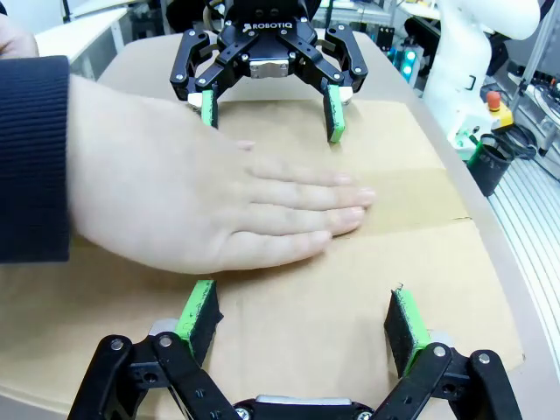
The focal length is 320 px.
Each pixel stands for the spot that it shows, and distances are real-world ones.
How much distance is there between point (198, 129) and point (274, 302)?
0.287 ft

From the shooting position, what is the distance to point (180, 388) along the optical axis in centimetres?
7.5

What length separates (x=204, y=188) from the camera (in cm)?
12.9

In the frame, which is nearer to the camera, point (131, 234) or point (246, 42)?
point (131, 234)

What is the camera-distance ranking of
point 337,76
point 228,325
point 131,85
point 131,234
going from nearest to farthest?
point 131,234, point 228,325, point 337,76, point 131,85

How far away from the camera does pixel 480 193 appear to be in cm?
34.8

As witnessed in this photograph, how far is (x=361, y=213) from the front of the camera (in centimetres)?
18.0

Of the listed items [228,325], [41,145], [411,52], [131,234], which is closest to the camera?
[41,145]

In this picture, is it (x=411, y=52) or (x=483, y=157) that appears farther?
(x=411, y=52)

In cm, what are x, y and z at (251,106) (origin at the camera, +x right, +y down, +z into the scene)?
(-2.4, -9.0, 25.4)

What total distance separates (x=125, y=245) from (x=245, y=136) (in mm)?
140

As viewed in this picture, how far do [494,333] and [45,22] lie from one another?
6.200 ft

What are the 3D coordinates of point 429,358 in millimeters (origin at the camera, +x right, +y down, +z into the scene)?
(47, 46, 86)

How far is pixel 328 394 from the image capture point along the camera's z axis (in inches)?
4.62

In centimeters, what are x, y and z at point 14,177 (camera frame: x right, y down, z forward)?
(-8.8, -1.2, 7.8)

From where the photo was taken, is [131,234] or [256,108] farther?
[256,108]

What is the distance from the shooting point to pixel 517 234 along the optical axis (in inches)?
19.08

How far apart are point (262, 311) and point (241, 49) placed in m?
0.18

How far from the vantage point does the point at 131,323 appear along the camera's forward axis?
13.9 centimetres

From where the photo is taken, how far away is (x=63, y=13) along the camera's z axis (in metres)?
1.05

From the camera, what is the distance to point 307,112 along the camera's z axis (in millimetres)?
250

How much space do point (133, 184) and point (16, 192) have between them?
0.04m

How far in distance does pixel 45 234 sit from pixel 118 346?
0.158ft
